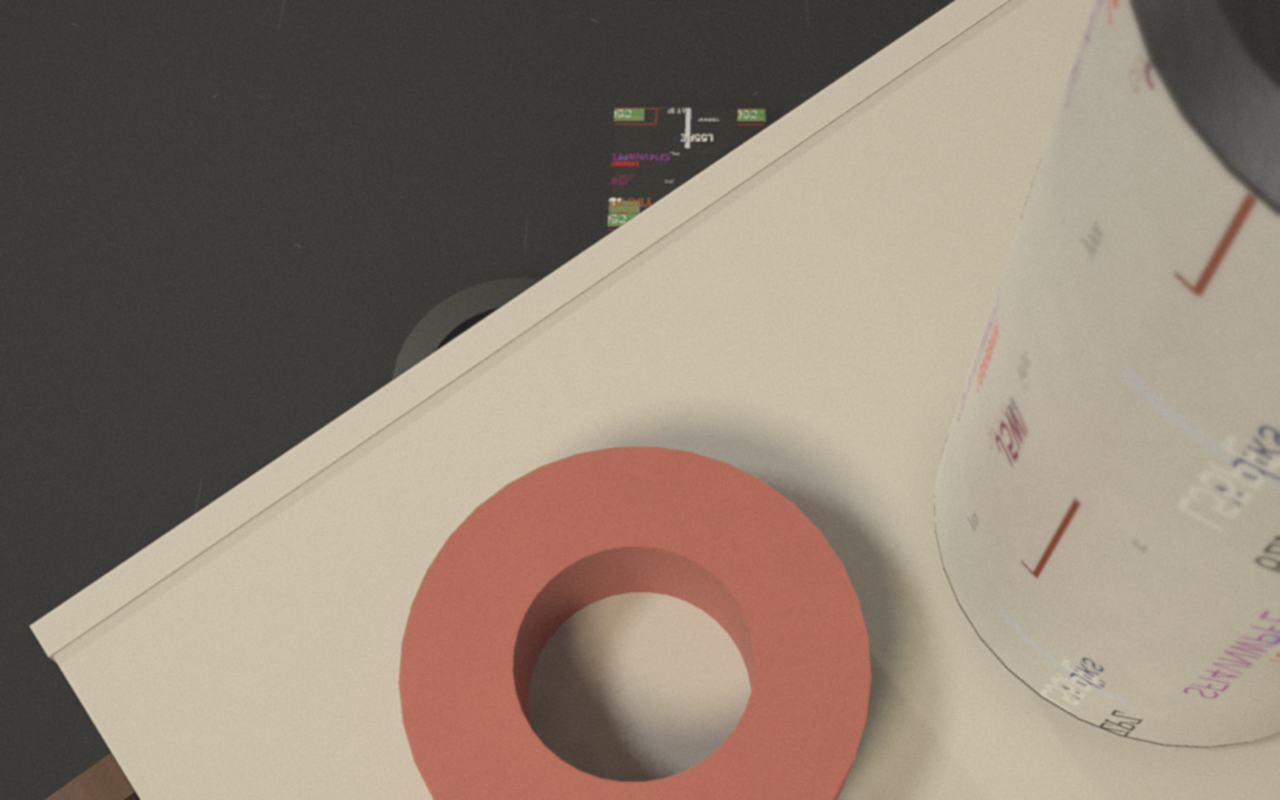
Find the distance between the surface at (410, 357) and the camera. Roughly is fine. Answer: approx. 0.65 metres
Compared with the surface at (971, 224), is the surface at (618, 164) closer to the camera? (Y/N) Answer: N
Is the surface at (726, 628) in excess of 0.12 metres from the lens? (Y/N) Answer: Y
i need the depth for the surface at (1042, 537)
Roughly is fine. Answer: approx. 0.17 metres
dist the surface at (552, 642) to the surface at (1042, 537)? Roughly is fine. Answer: approx. 0.08 metres
How far away from the viewer does the surface at (552, 642) sit? Roughly is fine. Answer: approx. 0.22 metres
How much distance separates the camera from the surface at (648, 442)? Roughly is fine. Answer: approx. 0.23 metres
